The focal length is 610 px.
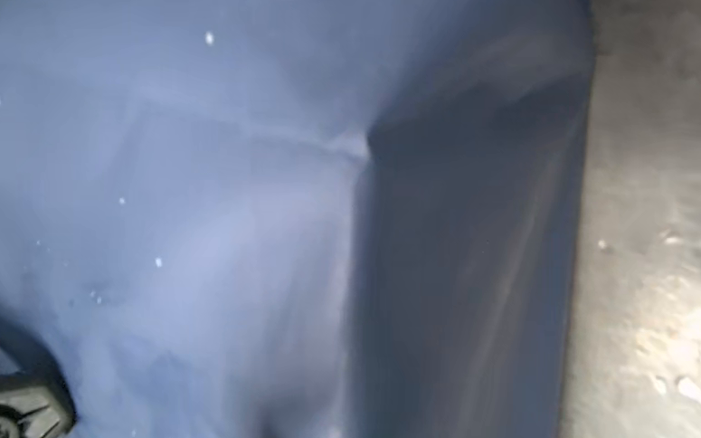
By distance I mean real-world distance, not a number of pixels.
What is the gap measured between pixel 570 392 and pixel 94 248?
11.3 centimetres

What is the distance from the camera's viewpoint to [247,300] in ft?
0.293

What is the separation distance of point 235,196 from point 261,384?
30 millimetres

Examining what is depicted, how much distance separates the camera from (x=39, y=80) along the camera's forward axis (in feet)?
0.356

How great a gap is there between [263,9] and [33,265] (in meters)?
0.106

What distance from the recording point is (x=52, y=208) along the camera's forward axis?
0.126 metres

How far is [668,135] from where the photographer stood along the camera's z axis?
0.117 meters

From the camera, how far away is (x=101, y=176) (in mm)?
104

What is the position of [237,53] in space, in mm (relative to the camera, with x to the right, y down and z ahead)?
(-13, -19, 73)

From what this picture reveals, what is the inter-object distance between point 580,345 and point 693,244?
0.036m

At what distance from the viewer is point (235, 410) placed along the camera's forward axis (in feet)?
0.336

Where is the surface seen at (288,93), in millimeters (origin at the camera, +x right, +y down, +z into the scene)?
(-7, -14, 70)

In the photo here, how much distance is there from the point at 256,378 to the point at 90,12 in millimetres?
58

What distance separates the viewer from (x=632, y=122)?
121 mm

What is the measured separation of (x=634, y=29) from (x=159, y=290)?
0.100m

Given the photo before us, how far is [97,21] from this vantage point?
0.092 m

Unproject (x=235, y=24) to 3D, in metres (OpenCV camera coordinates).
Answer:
(-0.014, -0.022, 0.073)

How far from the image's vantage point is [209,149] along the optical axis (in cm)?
8.2
